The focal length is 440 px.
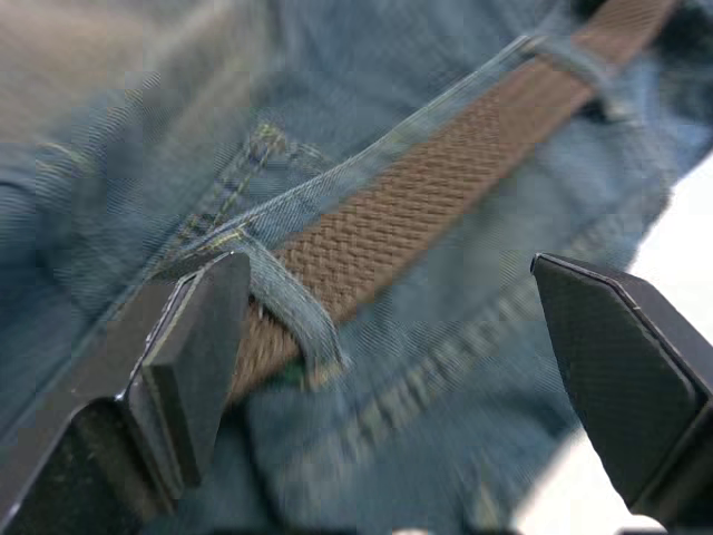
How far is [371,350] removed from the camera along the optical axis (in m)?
0.14

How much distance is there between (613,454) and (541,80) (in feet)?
0.53

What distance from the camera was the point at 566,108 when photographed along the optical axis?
18.1cm

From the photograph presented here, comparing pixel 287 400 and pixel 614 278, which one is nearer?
pixel 614 278

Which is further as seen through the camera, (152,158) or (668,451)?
(152,158)

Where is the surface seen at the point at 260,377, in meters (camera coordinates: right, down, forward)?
(-0.026, 0.030, 0.118)

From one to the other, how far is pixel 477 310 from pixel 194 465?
4.31 inches

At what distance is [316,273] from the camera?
131 millimetres

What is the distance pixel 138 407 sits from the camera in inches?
2.23

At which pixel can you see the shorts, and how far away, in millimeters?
(422, 368), 140 millimeters

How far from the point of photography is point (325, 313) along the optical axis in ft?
0.42

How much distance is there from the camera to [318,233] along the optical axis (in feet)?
0.46

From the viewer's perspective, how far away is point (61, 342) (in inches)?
4.52

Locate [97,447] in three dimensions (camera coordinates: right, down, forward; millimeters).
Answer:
(-33, 23, 55)

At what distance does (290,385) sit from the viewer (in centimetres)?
12.4

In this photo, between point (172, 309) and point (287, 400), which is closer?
point (172, 309)

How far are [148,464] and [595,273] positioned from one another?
80 millimetres
